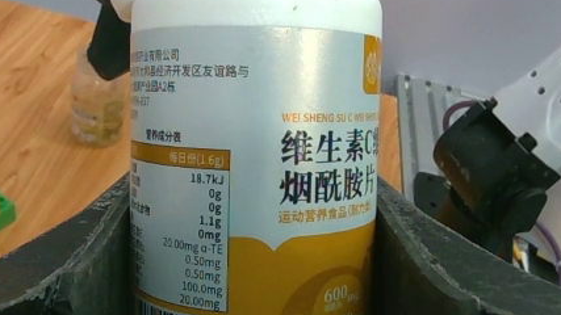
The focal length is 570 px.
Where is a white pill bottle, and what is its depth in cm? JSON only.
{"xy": [252, 15], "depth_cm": 9.0}
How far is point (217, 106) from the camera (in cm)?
9.2
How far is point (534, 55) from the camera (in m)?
0.746
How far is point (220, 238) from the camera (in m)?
0.093
